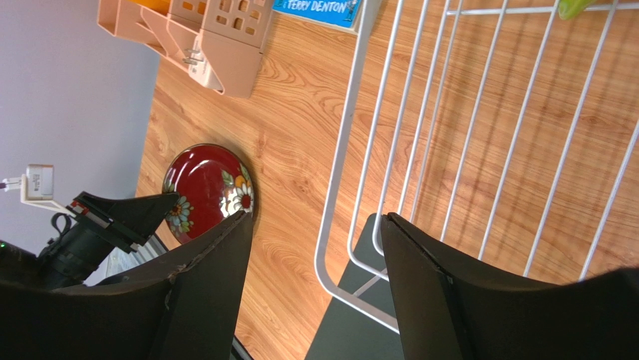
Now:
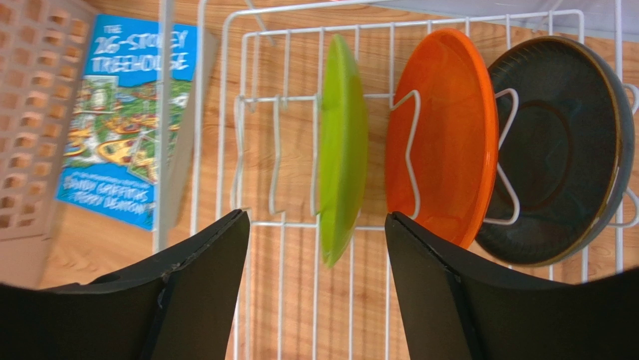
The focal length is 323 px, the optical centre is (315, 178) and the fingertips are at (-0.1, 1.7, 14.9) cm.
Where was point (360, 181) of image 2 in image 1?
out of view
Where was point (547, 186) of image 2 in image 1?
out of view
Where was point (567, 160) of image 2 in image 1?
out of view
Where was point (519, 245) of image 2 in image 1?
out of view
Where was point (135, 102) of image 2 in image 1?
out of view
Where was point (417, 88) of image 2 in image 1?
out of view
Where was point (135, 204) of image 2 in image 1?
[339, 3]
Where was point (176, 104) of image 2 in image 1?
out of view
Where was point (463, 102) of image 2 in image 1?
out of view
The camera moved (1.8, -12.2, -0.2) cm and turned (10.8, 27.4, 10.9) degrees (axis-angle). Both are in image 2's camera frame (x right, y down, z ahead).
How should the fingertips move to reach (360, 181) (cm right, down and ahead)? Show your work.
Match in image 1: out of view, so can't triangulate
Depth by eye ~ 18.7 cm
Right of the camera = (x - centre x) * depth / focal length = (360 - 315) * 18.7 / 323 = 2.6 cm
Down from the camera = (y - centre y) * depth / focal length = (181 - 178) * 18.7 / 323 = 0.2 cm
Offset = (right, down, depth) - fingertips = (2.6, 0.2, 18.7) - (-0.1, 1.7, 14.9) = (2.7, -1.5, 3.8) cm
Between the fingers? no
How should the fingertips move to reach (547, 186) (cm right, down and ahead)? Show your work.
Match in image 1: out of view, so can't triangulate
Depth by eye ~ 19.4 cm
Right of the camera ~ 14.2 cm
Down from the camera ~ 0.4 cm
Offset = (right, down, depth) - fingertips = (14.2, 0.4, 19.4) - (-0.1, 1.7, 14.9) = (14.3, -1.3, 4.5) cm
Between the fingers? no
